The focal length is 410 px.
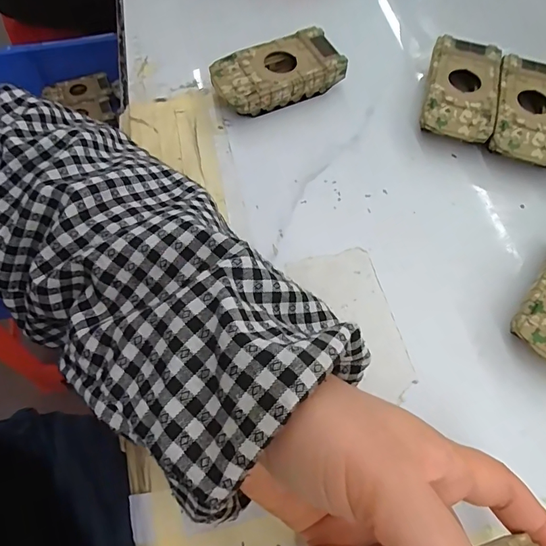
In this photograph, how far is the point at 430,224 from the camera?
27.9 cm

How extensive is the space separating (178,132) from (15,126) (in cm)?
10.9

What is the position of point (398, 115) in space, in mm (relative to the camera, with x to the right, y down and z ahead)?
(99, -123, 320)

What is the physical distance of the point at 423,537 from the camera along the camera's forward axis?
10.9 centimetres

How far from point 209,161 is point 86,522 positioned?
0.29 metres

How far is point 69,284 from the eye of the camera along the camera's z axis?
0.18 metres

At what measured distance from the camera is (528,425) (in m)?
0.22

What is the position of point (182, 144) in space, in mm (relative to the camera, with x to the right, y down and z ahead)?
(-66, -93, 294)

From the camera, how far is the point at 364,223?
27.6 cm

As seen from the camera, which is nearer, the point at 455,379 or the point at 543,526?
the point at 543,526

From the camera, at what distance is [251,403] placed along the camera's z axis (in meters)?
0.13

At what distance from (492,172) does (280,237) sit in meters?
0.16

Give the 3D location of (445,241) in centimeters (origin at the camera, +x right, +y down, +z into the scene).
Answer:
(11.6, -2.1, 27.4)

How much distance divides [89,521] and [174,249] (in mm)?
276

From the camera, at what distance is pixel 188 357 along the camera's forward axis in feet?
0.47

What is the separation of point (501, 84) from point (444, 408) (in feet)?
0.79

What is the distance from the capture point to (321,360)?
137 millimetres

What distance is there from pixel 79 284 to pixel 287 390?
0.11 m

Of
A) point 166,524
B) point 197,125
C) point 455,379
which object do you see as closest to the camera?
point 166,524

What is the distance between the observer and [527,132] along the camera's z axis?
284 mm

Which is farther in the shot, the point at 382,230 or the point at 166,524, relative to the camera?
the point at 382,230

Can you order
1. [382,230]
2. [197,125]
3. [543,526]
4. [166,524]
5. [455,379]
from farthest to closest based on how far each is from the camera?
[197,125], [382,230], [455,379], [166,524], [543,526]

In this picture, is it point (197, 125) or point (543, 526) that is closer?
point (543, 526)
